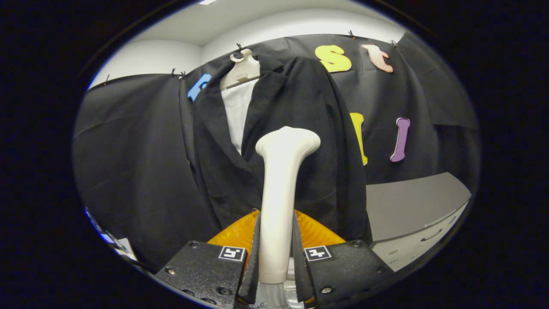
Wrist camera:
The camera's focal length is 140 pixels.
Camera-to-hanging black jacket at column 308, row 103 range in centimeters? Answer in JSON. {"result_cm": 24.8}
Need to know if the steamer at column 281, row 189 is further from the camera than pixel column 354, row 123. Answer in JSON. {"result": false}
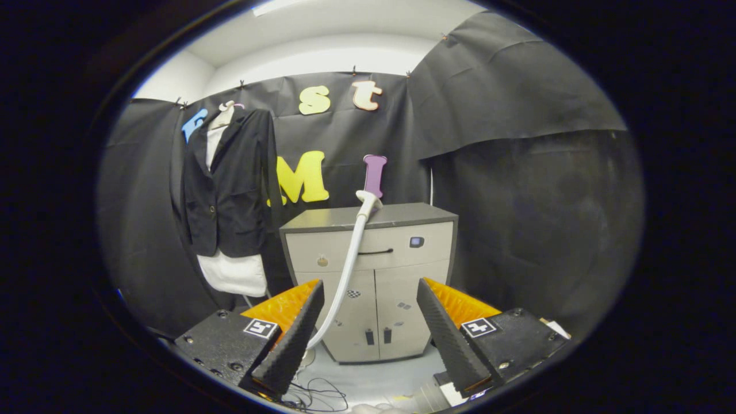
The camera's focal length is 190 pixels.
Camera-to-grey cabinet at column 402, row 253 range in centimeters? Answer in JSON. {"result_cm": 52.3}
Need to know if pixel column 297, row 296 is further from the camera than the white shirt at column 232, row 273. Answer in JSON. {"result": false}
